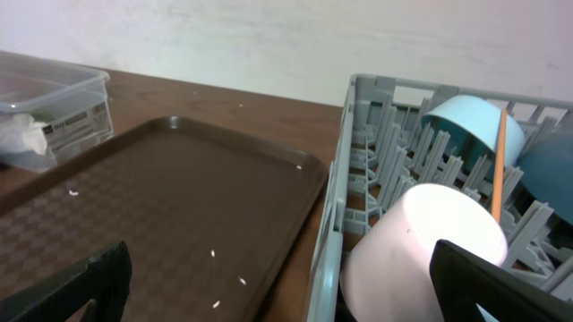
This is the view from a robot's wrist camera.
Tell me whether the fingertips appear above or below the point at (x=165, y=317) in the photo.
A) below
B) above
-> B
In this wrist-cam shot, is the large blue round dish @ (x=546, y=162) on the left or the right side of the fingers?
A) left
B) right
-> B
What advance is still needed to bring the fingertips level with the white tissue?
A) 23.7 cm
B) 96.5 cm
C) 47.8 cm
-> A
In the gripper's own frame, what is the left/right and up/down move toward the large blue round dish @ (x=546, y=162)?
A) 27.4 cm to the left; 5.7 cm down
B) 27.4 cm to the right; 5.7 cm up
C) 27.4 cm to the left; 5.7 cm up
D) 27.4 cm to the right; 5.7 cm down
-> D
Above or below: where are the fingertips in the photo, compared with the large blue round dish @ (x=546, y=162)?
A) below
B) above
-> A
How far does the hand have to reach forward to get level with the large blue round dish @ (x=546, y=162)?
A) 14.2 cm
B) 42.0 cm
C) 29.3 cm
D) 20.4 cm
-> D
